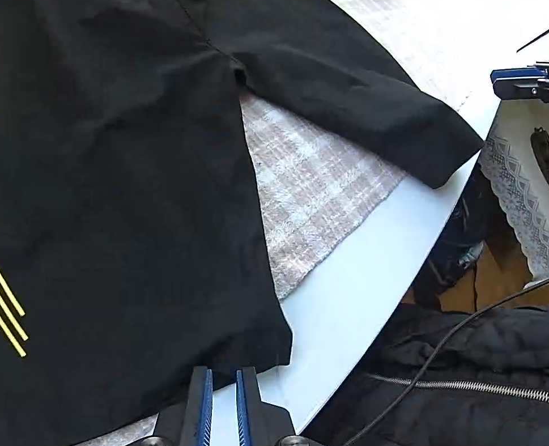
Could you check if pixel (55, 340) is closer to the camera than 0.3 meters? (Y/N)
Y
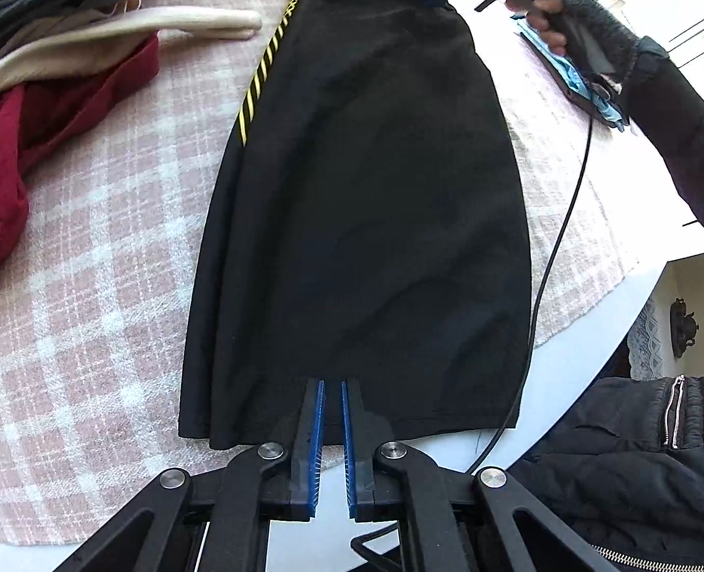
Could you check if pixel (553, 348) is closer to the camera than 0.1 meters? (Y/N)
N
